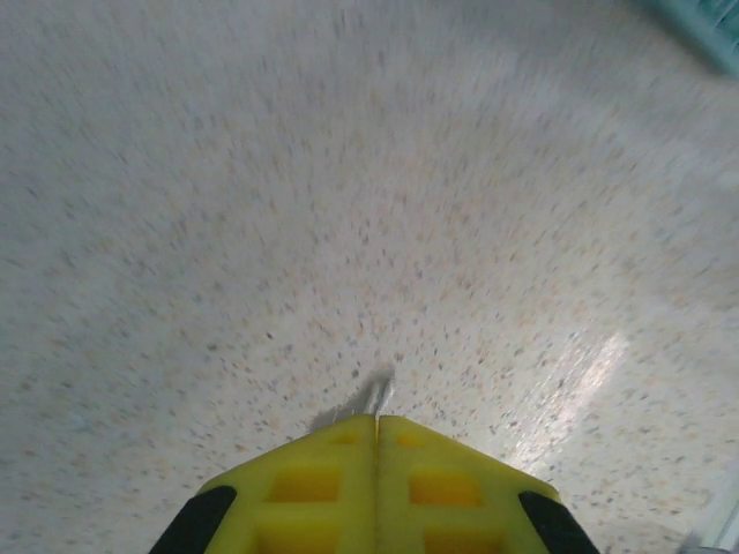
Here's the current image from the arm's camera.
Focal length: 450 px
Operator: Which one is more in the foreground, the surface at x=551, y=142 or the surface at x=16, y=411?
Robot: surface at x=16, y=411
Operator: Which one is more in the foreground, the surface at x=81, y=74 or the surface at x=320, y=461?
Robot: surface at x=320, y=461
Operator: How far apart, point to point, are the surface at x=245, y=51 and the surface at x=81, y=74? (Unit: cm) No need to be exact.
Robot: 9
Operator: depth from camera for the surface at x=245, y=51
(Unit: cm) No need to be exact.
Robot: 26
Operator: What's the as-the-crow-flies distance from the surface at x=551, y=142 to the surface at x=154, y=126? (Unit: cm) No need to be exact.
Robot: 23
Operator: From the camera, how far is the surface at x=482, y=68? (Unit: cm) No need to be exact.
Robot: 27
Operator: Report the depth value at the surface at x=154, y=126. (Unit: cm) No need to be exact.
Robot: 25
